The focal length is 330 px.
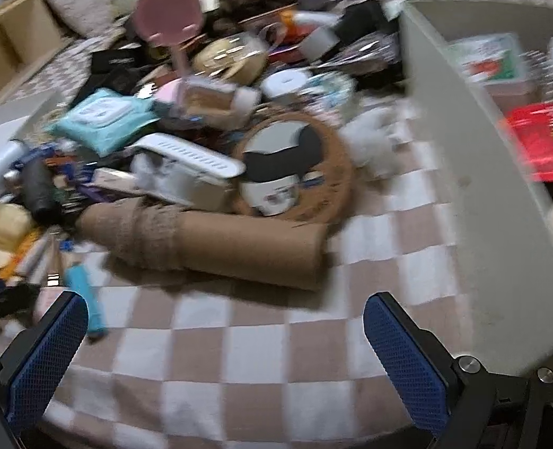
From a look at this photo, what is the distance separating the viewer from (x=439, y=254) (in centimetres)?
20.3

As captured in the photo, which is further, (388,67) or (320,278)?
(388,67)

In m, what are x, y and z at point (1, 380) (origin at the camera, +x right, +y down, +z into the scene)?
(-0.065, 0.041, 0.053)

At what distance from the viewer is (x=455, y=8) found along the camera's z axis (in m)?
0.230

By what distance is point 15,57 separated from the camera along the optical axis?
89.1 centimetres

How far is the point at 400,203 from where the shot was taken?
0.237m

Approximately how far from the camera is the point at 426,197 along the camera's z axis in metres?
0.235

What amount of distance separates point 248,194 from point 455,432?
0.708 ft

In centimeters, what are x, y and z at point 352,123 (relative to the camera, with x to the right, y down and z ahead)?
(6.4, -8.1, 25.6)

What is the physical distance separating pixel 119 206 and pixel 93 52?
17.05 inches

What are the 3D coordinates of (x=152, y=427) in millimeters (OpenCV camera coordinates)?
(-74, 133, 172)

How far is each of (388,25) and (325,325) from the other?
373 millimetres

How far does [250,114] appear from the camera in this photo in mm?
291

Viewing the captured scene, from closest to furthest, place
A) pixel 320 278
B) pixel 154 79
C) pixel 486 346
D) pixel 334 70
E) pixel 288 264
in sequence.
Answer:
pixel 486 346, pixel 288 264, pixel 320 278, pixel 334 70, pixel 154 79

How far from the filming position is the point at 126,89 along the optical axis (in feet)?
1.317

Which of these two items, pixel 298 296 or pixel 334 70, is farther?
pixel 334 70

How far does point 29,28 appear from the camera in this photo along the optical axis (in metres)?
0.813

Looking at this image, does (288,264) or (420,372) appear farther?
(288,264)

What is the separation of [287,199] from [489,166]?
14.2cm

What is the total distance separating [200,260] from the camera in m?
0.211

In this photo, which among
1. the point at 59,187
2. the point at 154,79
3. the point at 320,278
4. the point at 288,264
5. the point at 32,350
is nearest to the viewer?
the point at 32,350

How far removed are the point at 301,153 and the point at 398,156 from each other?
0.311ft

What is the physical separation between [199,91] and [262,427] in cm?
28.7
